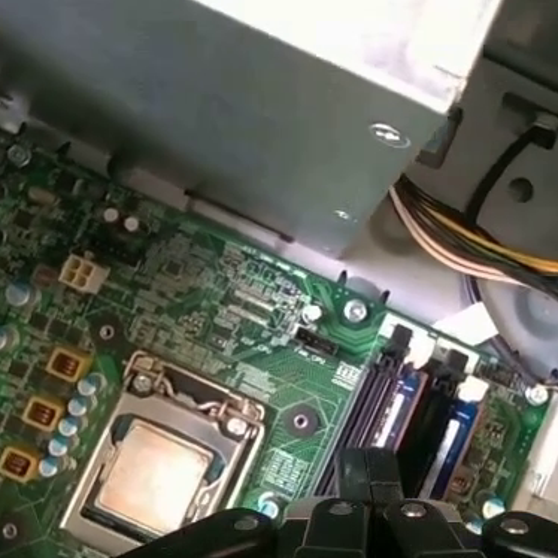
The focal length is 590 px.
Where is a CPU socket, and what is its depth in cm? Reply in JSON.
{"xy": [178, 446], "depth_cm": 20.0}
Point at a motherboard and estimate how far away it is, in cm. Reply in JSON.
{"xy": [82, 372], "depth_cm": 20.1}
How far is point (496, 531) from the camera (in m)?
0.11
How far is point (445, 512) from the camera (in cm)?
12.2
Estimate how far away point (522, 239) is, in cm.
22.6
